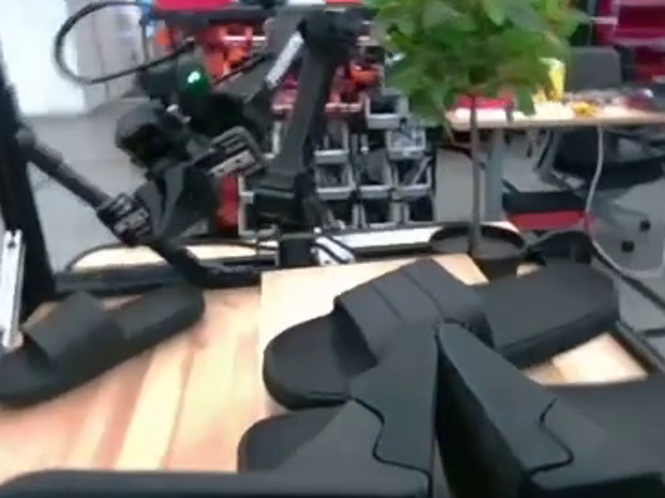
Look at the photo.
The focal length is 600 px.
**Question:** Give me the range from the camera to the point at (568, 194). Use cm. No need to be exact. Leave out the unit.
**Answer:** 276

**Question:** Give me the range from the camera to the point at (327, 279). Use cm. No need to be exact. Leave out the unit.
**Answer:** 51

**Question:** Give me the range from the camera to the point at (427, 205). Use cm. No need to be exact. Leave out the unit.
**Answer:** 240

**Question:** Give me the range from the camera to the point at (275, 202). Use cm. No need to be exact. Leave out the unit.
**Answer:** 81

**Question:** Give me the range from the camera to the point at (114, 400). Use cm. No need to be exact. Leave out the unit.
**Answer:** 61

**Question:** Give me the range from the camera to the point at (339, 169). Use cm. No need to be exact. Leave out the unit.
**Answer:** 233

